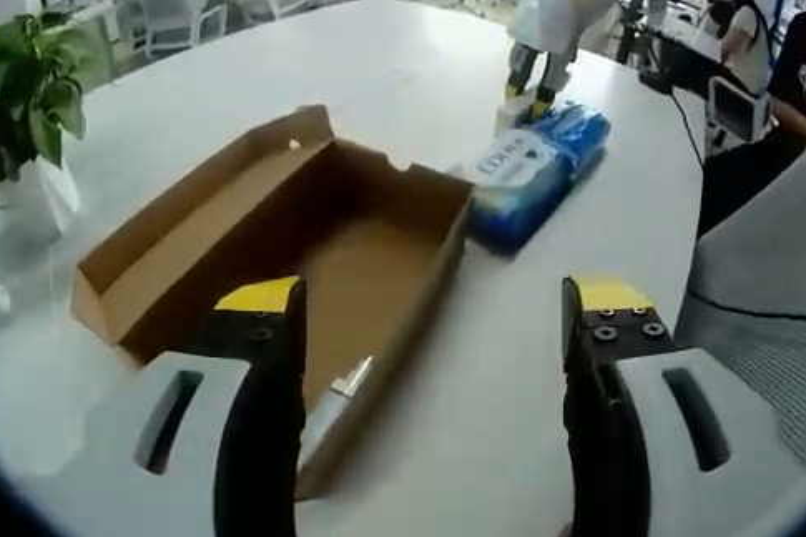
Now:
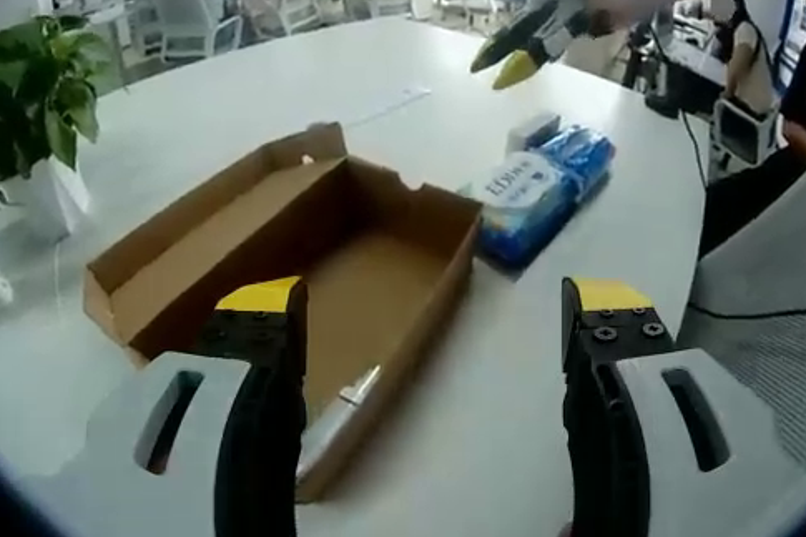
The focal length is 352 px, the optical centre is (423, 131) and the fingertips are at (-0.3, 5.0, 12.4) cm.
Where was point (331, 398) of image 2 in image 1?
[323, 390]
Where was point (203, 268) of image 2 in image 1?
[191, 260]
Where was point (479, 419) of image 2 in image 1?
[474, 408]
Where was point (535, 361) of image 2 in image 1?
[530, 346]
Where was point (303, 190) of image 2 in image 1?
[289, 175]
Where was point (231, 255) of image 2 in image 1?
[219, 245]
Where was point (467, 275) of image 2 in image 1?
[459, 257]
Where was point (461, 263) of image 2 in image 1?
[453, 246]
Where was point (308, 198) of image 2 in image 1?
[295, 183]
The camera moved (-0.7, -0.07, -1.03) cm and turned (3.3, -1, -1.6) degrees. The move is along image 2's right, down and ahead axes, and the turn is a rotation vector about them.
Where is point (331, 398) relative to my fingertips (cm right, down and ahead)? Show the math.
Match in image 1: (323, 390)
Lens distortion: too large to triangulate
Depth by eye ≈ 21.2 cm
Right of the camera ≈ -7.3 cm
Down from the camera ≈ 21.2 cm
From the fingertips = (right, down, depth) − fingertips = (-7.3, 21.2, 21.2) − (-0.3, 5.0, 12.4) = (-7.0, 16.2, 8.8) cm
Would closing now pinch that exact spot? no
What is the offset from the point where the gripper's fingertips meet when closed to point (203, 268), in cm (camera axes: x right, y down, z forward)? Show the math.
Match in image 1: (191, 260)
Lens distortion: too large to triangulate
Depth by eye ≈ 21.7 cm
Right of the camera ≈ -17.0 cm
Down from the camera ≈ 10.6 cm
From the fingertips = (right, down, depth) − fingertips = (-17.0, 10.6, 21.7) − (-0.3, 5.0, 12.4) = (-16.7, 5.6, 9.3) cm
Would closing now pinch that exact spot? no
